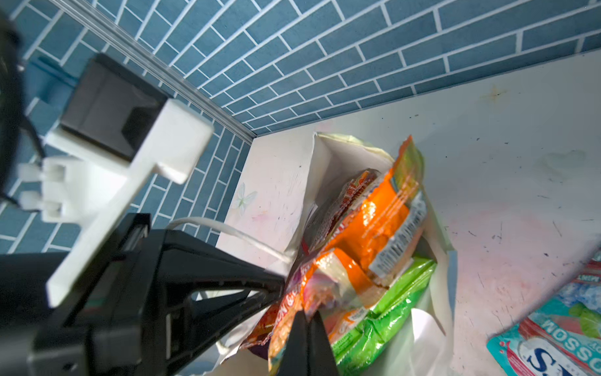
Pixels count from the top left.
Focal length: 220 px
Weighing point (91, 12) against point (557, 158) for camera distance, the nearer is point (557, 158).
Point (199, 248) sits 13.5 cm from the camera.
Straight-line distance, point (91, 12) to point (98, 328): 69.0 cm.
When point (183, 194) and point (98, 328) are compared by distance to the camera, the closer is point (98, 328).
The camera is separated from point (122, 161) by 9.3 cm.
Measured from the camera, point (486, 154) is 32.3 cm away.
Measured in 3D, the distance from point (486, 154) to point (199, 248) is 39.2 cm.
